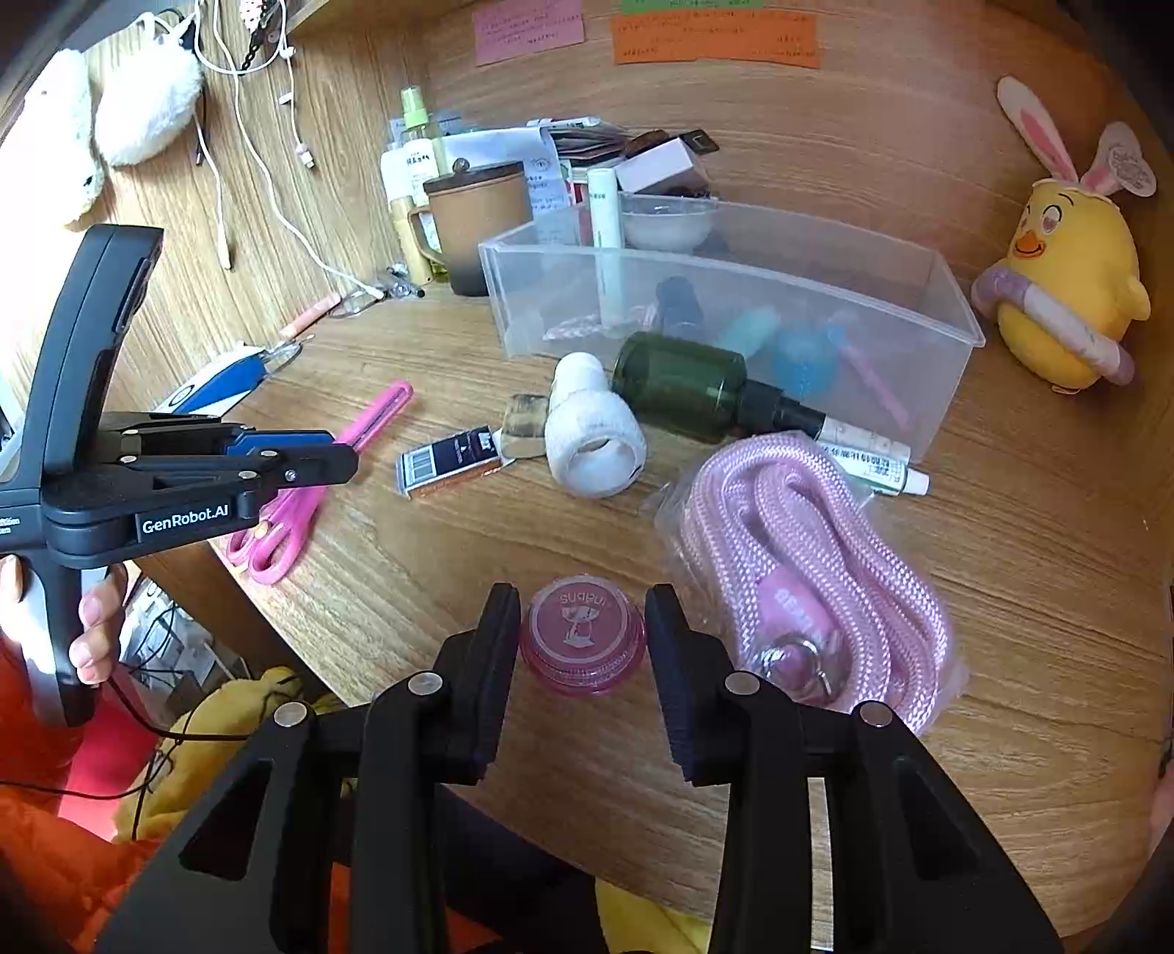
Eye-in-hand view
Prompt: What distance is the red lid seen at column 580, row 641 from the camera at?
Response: That's 0.108 m.

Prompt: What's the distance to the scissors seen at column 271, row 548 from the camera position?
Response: Close to 0.176 m.

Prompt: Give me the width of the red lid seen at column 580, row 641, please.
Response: About 0.030 m.

